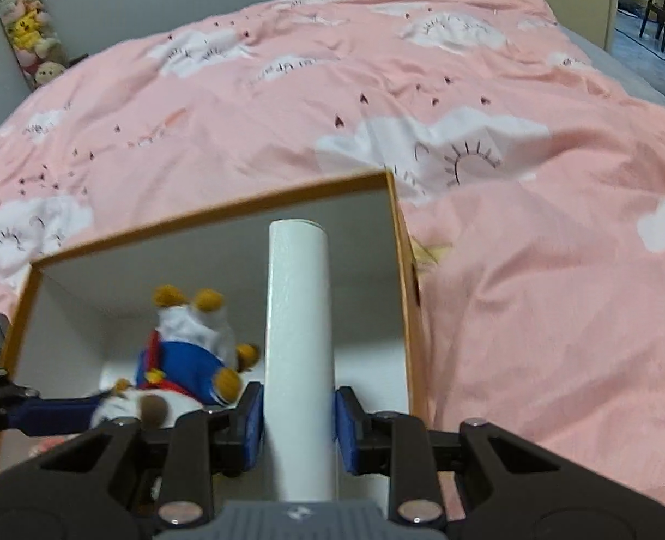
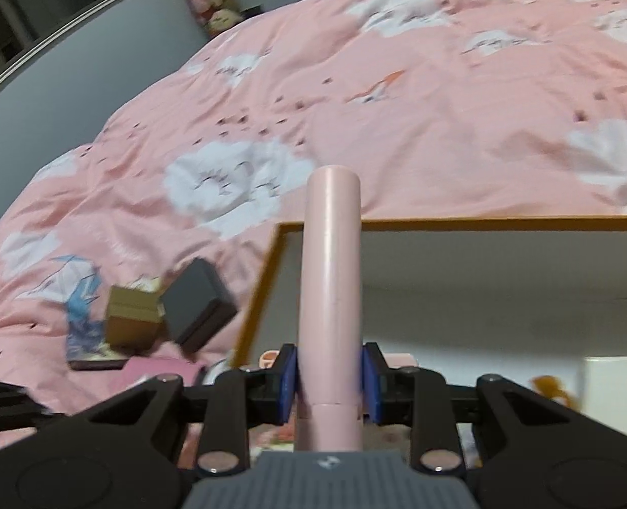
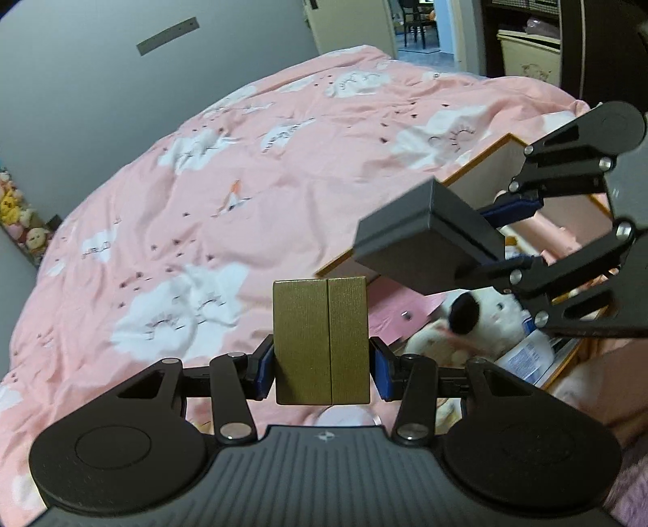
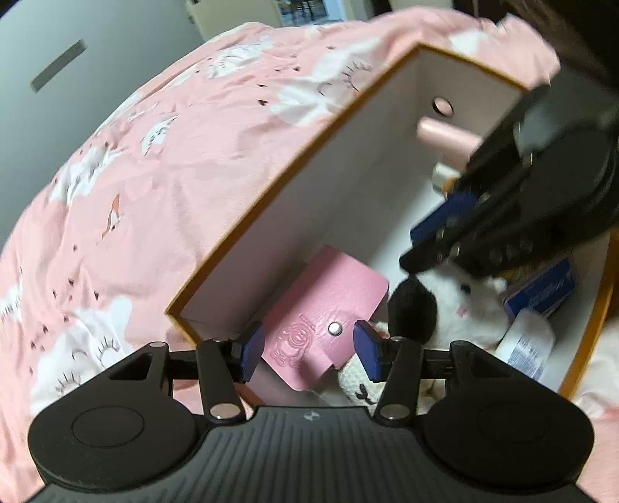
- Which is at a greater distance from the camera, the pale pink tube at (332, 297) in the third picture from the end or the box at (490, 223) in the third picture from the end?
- The box, I'd say.
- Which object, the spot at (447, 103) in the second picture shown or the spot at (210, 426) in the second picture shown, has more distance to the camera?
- The spot at (447, 103) in the second picture shown is further.
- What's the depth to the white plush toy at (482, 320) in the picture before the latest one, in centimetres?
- Somewhere near 26.0 cm.
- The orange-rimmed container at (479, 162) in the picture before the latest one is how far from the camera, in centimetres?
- I'd estimate 30.1 cm.
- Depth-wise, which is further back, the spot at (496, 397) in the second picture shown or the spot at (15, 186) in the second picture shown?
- The spot at (15, 186) in the second picture shown lies farther out.
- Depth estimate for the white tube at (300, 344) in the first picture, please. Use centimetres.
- Its depth is about 14.0 cm.
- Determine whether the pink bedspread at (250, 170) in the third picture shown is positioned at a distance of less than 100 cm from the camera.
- Yes
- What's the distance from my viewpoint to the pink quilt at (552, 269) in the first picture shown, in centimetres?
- Its depth is about 24.1 cm.
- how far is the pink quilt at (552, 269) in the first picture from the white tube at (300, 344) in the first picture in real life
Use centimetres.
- Around 18.8 cm.
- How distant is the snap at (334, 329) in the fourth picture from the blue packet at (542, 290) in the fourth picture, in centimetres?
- Around 14.6 cm, point to point.
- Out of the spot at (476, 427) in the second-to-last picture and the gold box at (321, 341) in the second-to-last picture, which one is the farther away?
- The more distant is the gold box at (321, 341) in the second-to-last picture.
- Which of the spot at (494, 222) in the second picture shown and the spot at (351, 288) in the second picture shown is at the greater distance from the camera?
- The farther one is the spot at (494, 222) in the second picture shown.
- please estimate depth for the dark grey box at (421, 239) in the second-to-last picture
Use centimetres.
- Somewhere near 15.0 cm.
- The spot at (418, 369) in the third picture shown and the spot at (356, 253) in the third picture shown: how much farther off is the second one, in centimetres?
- Estimated 9.4 cm.
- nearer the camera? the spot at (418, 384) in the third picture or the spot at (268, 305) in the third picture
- The spot at (418, 384) in the third picture, I think.
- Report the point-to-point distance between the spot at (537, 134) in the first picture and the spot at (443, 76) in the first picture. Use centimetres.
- Close to 27.2 cm.
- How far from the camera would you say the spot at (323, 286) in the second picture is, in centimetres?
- I'd estimate 14.6 cm.
